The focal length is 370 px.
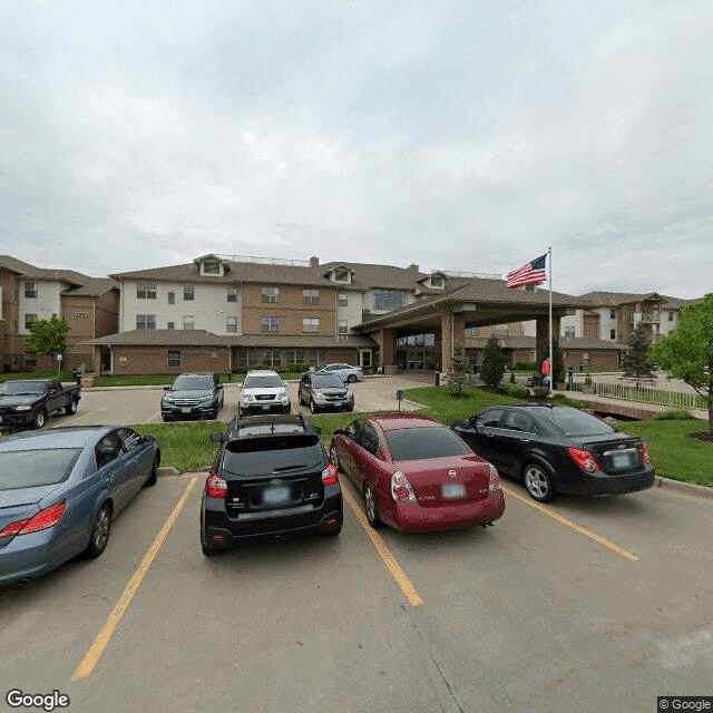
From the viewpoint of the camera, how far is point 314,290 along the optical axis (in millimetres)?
41062

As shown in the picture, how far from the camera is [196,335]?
3462 cm

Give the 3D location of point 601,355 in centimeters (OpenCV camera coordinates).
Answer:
(3092, -7, 4706)

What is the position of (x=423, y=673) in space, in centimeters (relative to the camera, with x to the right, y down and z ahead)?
(52, 246, 289)

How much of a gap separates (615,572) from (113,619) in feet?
17.6

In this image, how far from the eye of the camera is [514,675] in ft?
9.39

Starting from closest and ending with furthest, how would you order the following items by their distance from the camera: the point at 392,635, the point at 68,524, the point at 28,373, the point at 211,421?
the point at 392,635
the point at 68,524
the point at 211,421
the point at 28,373

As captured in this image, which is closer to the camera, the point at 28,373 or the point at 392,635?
the point at 392,635

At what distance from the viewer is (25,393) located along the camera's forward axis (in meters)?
13.7

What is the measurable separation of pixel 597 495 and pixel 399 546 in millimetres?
3282

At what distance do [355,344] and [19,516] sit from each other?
3561 cm

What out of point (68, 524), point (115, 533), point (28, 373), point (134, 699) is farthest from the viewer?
point (28, 373)

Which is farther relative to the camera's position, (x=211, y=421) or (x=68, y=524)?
(x=211, y=421)

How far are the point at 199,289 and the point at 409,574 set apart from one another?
133 ft

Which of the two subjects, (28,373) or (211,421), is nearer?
(211,421)

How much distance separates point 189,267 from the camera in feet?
136

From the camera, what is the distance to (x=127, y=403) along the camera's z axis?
1892 cm

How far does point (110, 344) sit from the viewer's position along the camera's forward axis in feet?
102

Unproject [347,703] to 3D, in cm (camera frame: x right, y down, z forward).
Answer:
(-7, 245, 262)

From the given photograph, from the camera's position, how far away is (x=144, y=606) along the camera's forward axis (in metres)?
3.76

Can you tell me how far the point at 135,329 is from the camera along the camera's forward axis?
124 ft

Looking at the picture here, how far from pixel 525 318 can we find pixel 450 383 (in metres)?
12.5

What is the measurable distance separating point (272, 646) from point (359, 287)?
134 ft
